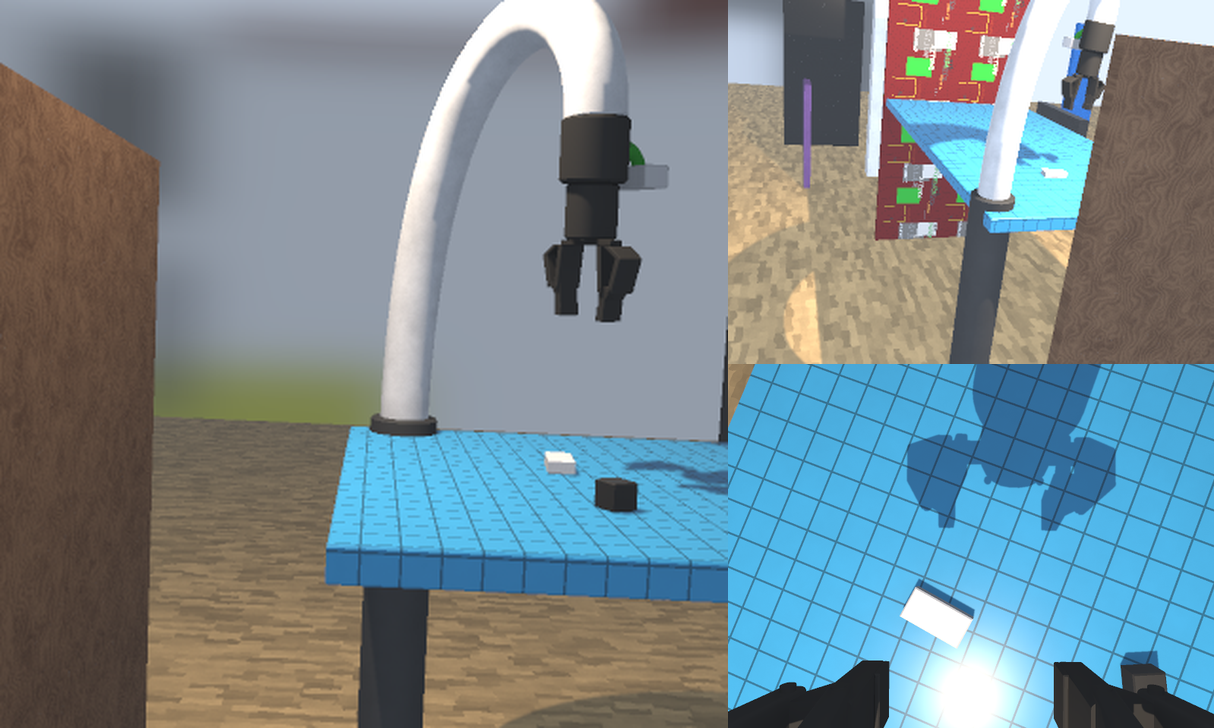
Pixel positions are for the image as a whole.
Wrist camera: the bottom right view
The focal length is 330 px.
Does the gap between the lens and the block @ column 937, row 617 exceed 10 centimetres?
yes
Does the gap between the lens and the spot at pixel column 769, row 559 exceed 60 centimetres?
no
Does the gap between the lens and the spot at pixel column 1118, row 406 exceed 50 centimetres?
no
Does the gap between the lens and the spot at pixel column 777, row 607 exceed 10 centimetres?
yes
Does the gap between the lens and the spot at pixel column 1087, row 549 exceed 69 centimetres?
no
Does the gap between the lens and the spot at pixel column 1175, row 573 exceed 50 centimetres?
no
